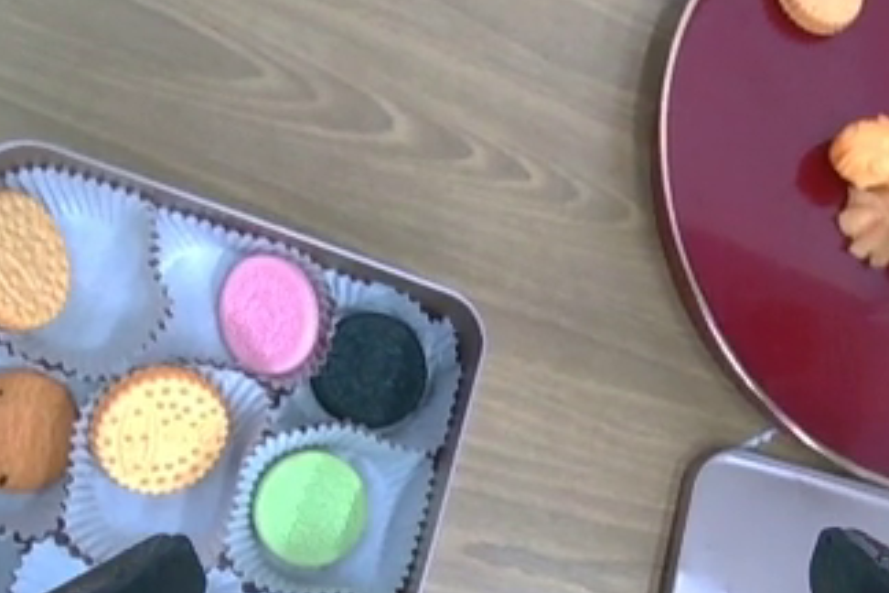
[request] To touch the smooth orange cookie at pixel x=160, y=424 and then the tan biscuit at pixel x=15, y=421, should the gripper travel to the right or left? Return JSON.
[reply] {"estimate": "left"}
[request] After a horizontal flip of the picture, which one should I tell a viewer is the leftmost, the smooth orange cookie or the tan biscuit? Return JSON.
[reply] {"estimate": "the smooth orange cookie"}
